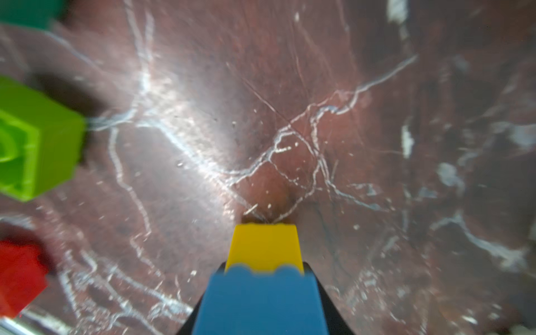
Query: How much should the claw move across and up or down to aim at the yellow plastic brick at (261, 249), in centimetres? No need to be exact. Format: JSON Use signs: + is right and up.
Result: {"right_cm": 0, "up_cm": 2}
Query: What distance lies between the blue plastic brick at (231, 298) and the tips of the gripper, in centimetres? No need to be exact. Format: JSON
Result: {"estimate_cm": 4}
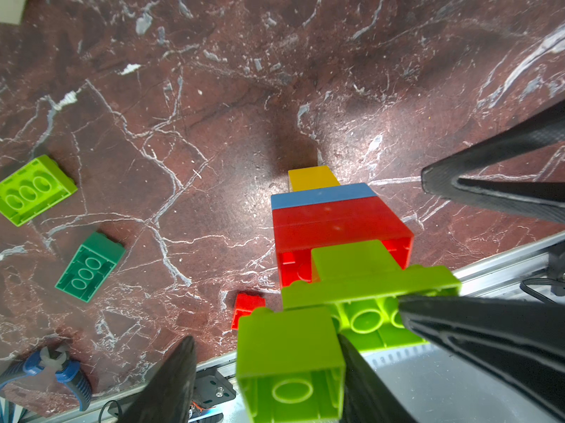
Query: How much should the claw move across and up or down to aim at the lime brick at (39, 185), in centimetres? No need to be exact. Format: JSON Use signs: + is right and up.
Result: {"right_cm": -18, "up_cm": 2}
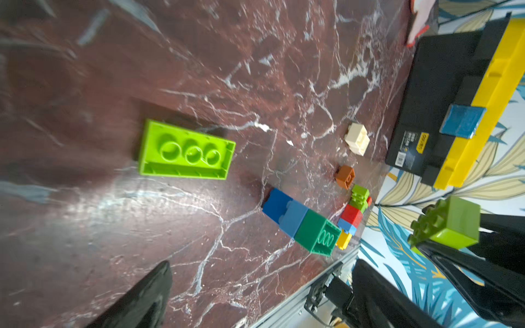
Query: How much should the claw move across and up or down to aim at the lime green brick at (183, 153), in centimetres? No need to be exact. Format: JSON Positive means right and up.
Result: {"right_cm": -6, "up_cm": 4}
